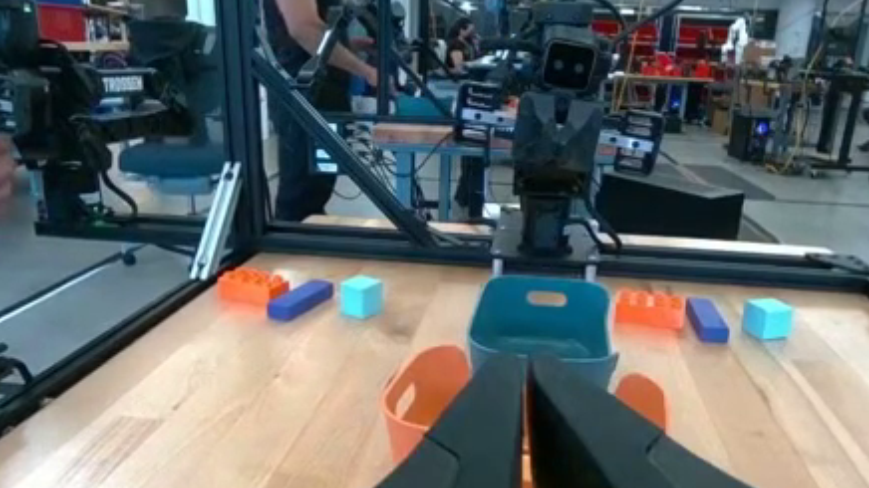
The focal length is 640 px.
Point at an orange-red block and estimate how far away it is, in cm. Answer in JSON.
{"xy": [248, 285], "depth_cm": 62.5}
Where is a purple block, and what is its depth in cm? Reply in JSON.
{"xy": [700, 307], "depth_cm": 62.2}
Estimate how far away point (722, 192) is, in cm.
254.2
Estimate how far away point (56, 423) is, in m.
0.415
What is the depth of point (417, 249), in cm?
75.9
